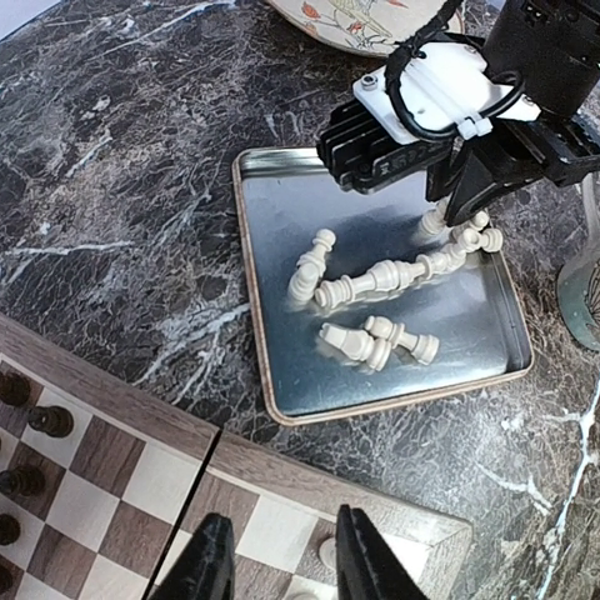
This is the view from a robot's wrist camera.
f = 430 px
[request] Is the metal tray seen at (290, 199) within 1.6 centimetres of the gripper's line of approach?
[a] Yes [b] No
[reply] [b]
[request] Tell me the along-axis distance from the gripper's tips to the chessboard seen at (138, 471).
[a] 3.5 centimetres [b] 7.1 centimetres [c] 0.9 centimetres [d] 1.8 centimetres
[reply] [b]
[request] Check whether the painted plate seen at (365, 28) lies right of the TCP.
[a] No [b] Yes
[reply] [b]
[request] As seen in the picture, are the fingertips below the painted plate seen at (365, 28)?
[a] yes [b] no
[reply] [a]
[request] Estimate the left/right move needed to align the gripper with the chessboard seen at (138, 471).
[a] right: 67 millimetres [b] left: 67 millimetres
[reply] [b]
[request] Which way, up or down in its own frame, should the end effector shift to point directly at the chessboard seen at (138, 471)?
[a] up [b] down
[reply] [b]
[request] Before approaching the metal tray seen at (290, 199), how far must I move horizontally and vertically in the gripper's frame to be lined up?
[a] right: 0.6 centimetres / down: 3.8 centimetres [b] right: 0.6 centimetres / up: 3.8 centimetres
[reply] [b]
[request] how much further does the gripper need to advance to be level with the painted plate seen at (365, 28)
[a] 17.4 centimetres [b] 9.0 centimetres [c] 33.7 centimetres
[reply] [c]
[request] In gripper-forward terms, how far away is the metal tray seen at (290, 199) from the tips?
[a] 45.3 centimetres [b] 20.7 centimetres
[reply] [b]
